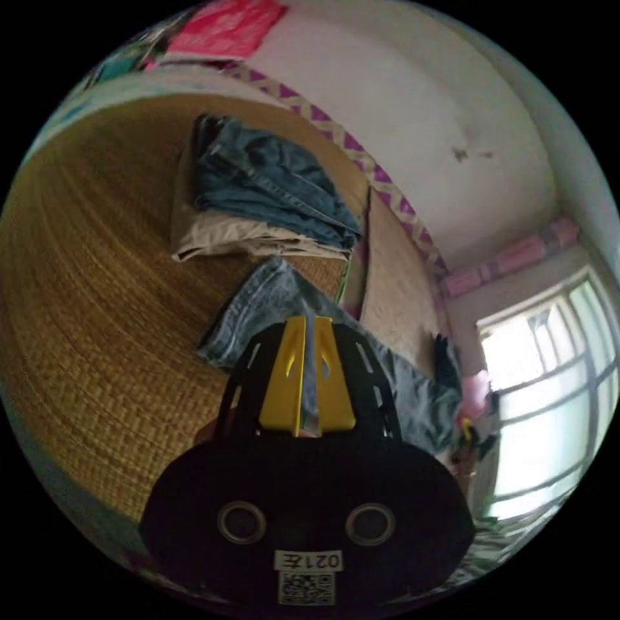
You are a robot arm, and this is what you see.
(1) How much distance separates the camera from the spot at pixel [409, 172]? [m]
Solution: 1.315
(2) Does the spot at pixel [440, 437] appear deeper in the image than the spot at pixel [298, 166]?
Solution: Yes
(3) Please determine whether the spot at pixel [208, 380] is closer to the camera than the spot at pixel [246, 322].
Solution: Yes
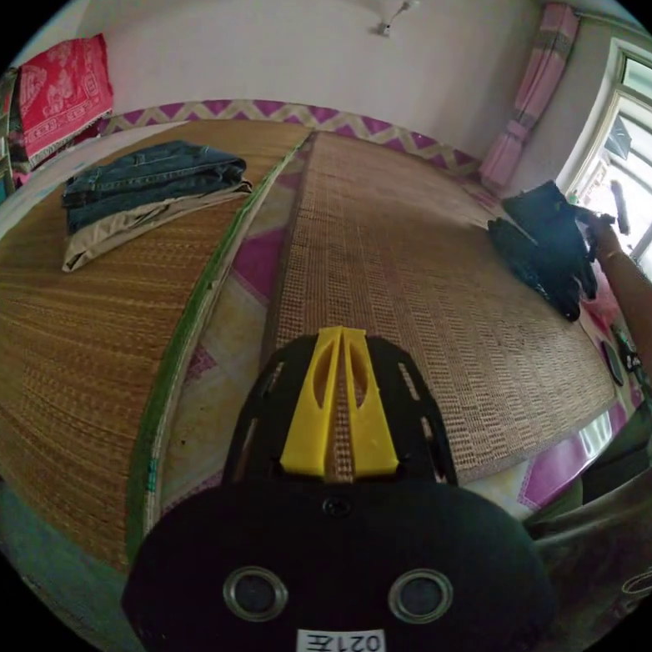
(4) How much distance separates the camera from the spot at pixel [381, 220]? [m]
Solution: 0.552
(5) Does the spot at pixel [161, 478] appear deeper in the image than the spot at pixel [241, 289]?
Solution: No
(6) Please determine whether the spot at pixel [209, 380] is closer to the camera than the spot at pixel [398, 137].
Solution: Yes
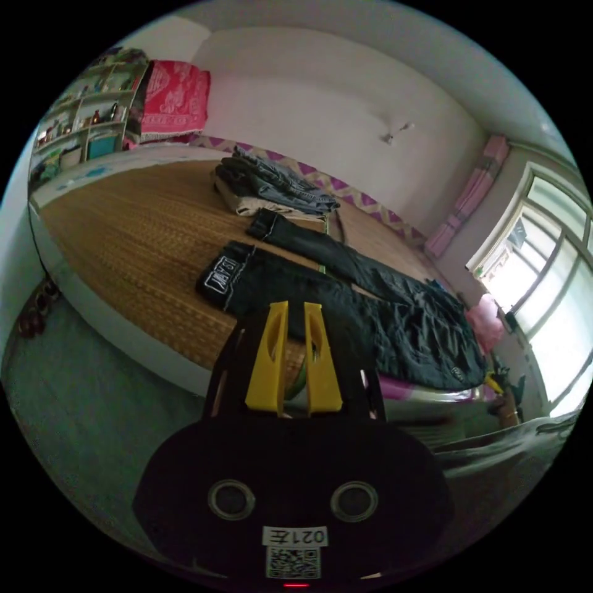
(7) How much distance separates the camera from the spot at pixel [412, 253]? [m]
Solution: 1.490
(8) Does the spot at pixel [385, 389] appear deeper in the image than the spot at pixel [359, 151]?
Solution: No
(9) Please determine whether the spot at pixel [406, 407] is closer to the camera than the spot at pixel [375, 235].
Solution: Yes
